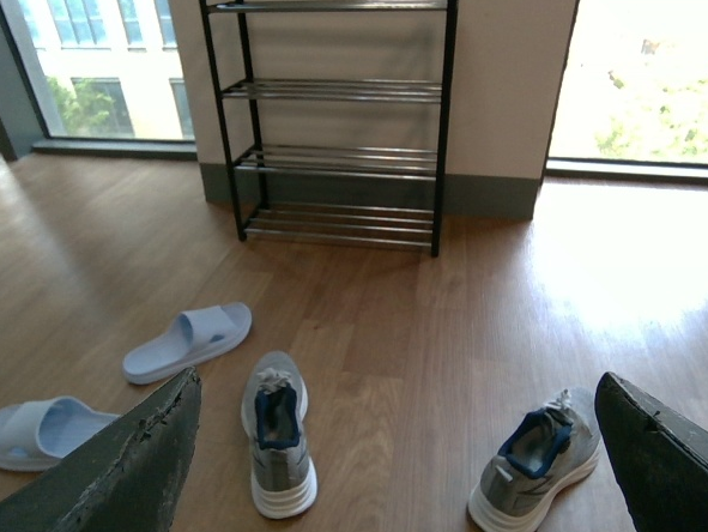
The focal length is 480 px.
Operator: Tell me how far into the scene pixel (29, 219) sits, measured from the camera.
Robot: 132.3 centimeters
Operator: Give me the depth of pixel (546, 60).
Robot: 104.1 centimeters
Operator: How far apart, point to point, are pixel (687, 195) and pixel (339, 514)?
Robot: 143.1 centimeters
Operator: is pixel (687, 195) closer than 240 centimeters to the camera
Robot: yes
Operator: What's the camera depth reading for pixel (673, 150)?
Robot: 154.9 centimeters
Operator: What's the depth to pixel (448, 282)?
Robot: 104.9 centimeters
